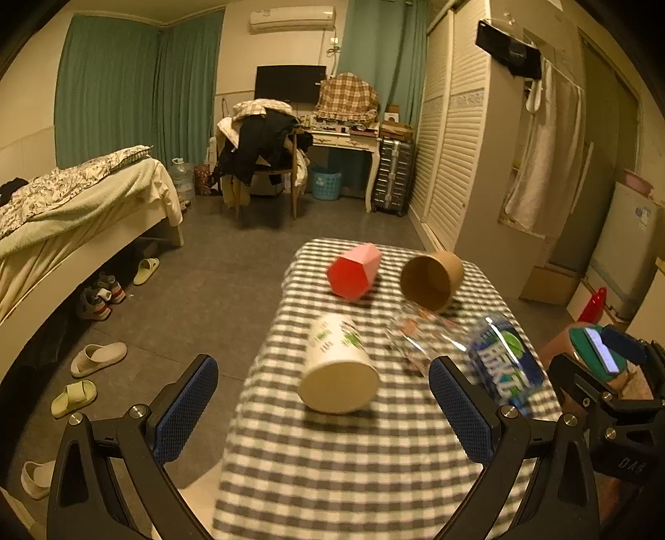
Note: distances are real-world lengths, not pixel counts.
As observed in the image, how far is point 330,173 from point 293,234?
946 mm

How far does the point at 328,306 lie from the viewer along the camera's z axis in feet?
1.14

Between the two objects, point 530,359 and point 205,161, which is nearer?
point 530,359

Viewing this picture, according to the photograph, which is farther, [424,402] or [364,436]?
[424,402]

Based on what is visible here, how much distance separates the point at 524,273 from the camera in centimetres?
119.0

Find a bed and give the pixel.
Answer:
(74,216)

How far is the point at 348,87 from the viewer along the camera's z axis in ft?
6.23

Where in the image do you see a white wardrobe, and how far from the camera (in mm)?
(461, 136), 1192 mm

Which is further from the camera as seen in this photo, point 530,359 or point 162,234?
point 162,234

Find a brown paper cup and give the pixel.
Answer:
(432, 280)

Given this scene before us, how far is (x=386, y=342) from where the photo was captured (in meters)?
0.30

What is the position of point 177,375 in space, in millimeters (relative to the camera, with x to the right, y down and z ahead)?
(-507, 318, 747)

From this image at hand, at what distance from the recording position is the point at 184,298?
3.544 ft

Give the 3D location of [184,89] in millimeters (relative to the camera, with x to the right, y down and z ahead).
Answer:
(-1687, -2388, 2088)

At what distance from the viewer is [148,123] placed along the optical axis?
218.5cm

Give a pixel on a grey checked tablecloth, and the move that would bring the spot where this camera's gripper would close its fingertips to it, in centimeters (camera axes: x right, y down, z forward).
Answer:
[332,469], offset (0.8, 11.8, 4.0)

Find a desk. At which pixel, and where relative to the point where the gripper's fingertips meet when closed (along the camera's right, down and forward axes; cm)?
(348, 141), offset (22.2, -126.1, 180.4)

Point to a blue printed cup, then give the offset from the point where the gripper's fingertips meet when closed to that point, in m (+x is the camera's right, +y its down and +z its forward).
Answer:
[500,366], offset (0.184, 0.050, 0.078)

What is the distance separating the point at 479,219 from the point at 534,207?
33.0 cm

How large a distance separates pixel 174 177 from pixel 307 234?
1603 millimetres

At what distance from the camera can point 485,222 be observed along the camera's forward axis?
3.549 ft

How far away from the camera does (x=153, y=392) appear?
0.67 metres

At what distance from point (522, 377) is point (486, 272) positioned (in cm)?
129.6
